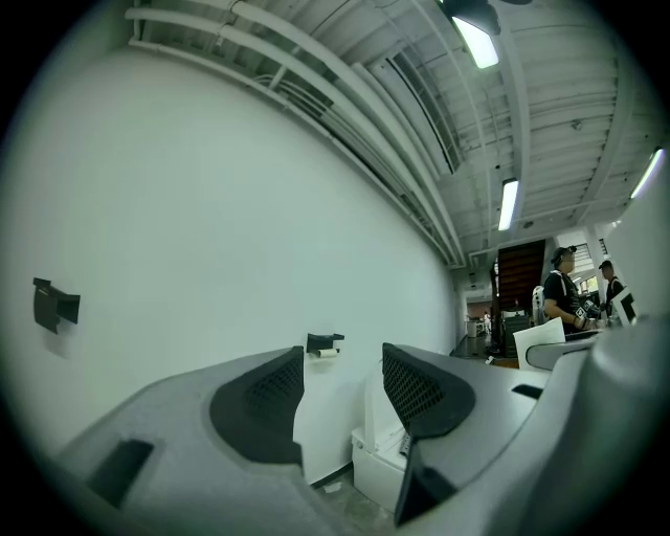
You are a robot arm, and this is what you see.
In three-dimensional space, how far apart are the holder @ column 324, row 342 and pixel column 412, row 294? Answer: ~52.7 in.
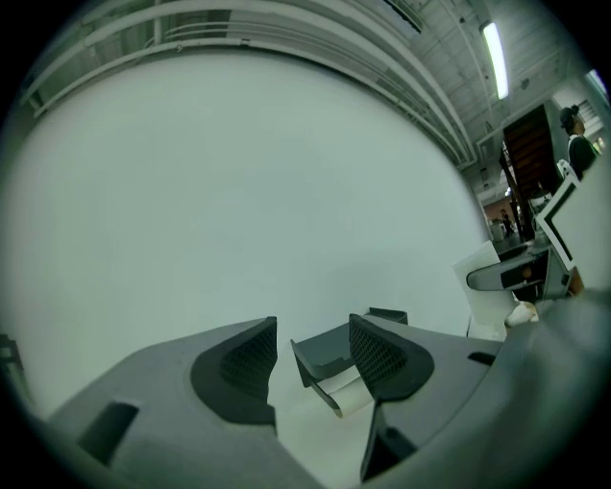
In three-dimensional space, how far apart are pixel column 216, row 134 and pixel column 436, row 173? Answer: ~51.9 in.
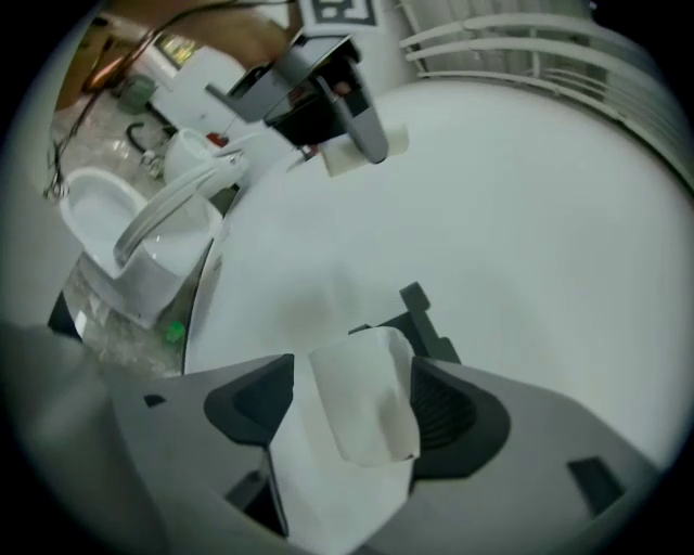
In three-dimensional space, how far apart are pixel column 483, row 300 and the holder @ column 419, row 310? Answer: ~4.9 in.
